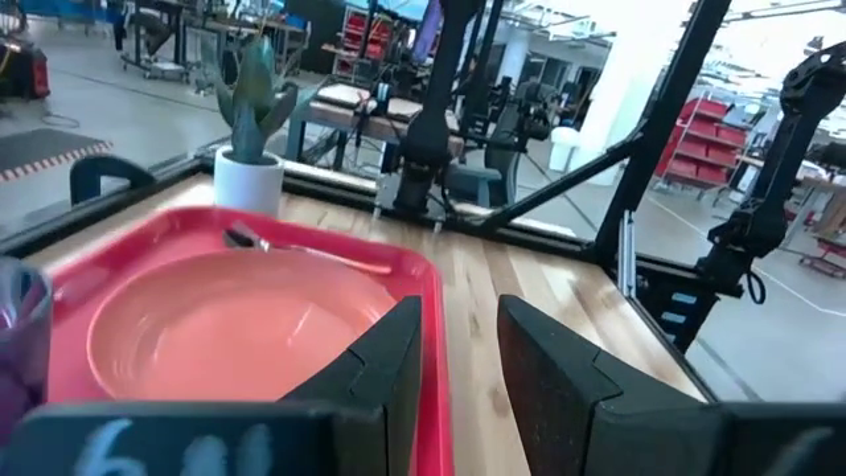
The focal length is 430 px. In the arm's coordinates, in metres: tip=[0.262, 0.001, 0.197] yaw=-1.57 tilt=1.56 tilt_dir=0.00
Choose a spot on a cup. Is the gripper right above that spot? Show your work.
Cup: pixel (24, 284)
Where the gripper would land: below the image
Gap right in the image ≈ -0.205 m
Gap up in the image ≈ 0.101 m
Image right, in the arm's axes = (cos(yaw), sin(yaw)) = (cos(-1.57), sin(-1.57)) = (0.001, -1.000)
Image up, in the arm's axes = (-sin(yaw), cos(yaw)) = (1.000, 0.001)
Move = gap right × image right + gap up × image up = -0.205 × (0.001, -1.000) + 0.101 × (1.000, 0.001) = (0.101, 0.205) m
Goal = tip + move = (0.262, 0.001) + (0.101, 0.205) = (0.363, 0.206) m
Length of the move = √(0.101² + 0.205²) = 0.229 m
Lined up (within 0.02 m)? 0.229 ≥ 0.02, so no
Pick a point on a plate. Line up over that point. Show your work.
Plate: pixel (228, 324)
Where the gripper would land: below the image
Gap right in the image ≈ -0.157 m
Gap up in the image ≈ 0.248 m
Image right, in the arm's axes = (cos(yaw), sin(yaw)) = (cos(-1.57), sin(-1.57)) = (0.001, -1.000)
Image up, in the arm's axes = (-sin(yaw), cos(yaw)) = (1.000, 0.001)
Move = gap right × image right + gap up × image up = -0.157 × (0.001, -1.000) + 0.248 × (1.000, 0.001) = (0.248, 0.157) m
Goal = tip + move = (0.262, 0.001) + (0.248, 0.157) = (0.510, 0.158) m
Length of the move = √(0.248² + 0.157²) = 0.294 m
Lined up already (within 0.02 m)? 0.294 ≥ 0.02, so no
